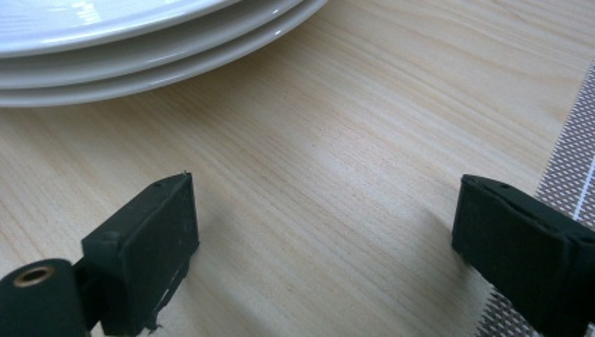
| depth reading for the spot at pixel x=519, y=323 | 9 centimeters |
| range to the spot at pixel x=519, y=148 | 11 centimeters |
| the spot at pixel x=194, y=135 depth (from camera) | 12 centimeters |
